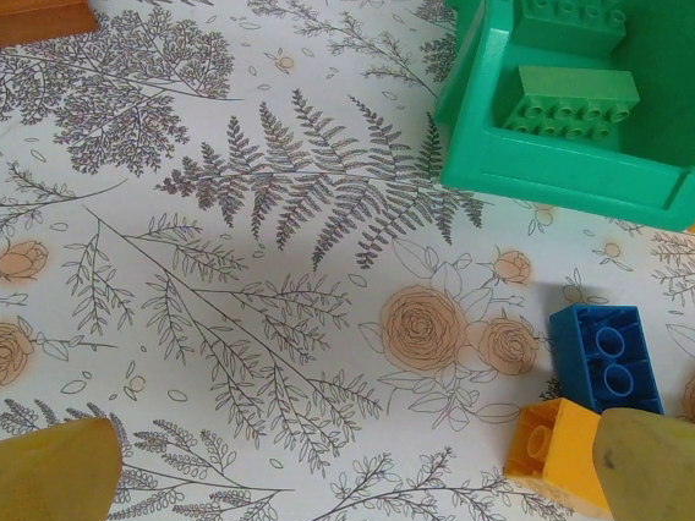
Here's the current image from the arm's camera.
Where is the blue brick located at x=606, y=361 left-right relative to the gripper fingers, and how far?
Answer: Right by 10.7cm.
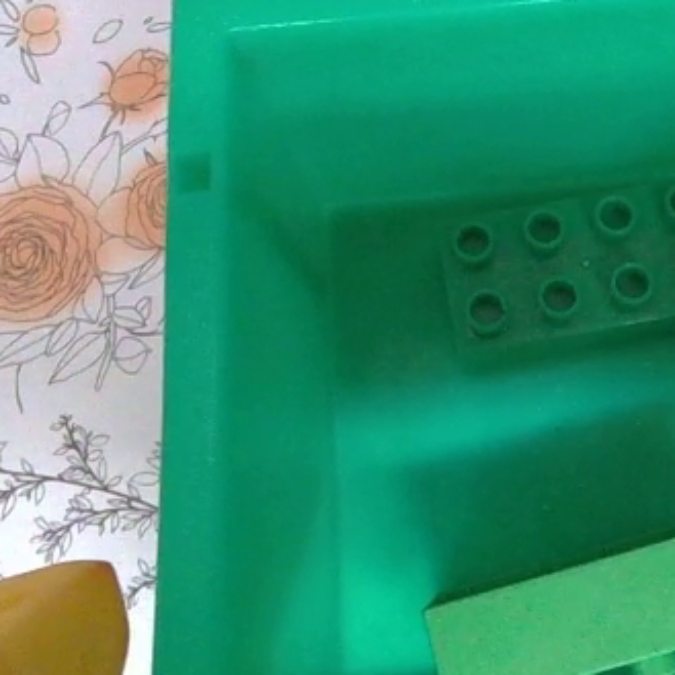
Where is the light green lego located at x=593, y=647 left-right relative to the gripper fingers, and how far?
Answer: Right by 2.4cm.
